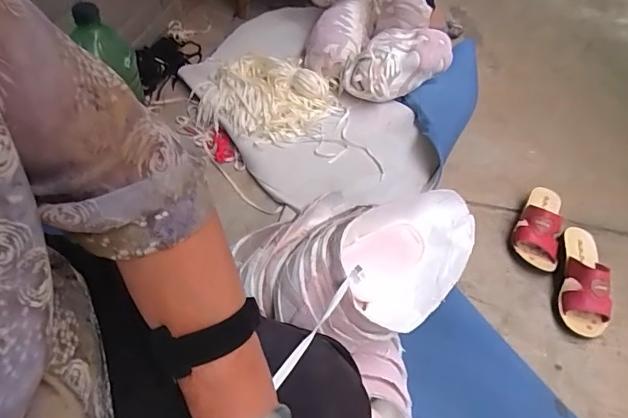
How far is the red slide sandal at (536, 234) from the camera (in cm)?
93.8
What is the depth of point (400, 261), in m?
0.54
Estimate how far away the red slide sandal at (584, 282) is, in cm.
84.9
